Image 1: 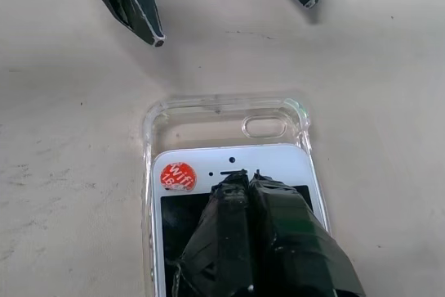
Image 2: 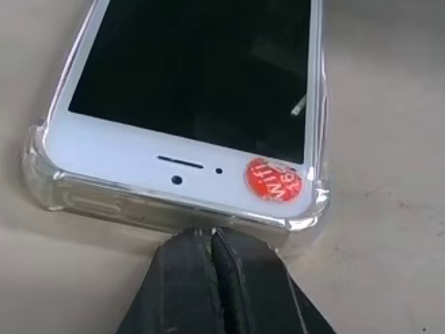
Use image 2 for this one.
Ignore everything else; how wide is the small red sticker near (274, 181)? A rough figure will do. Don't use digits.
one centimetre
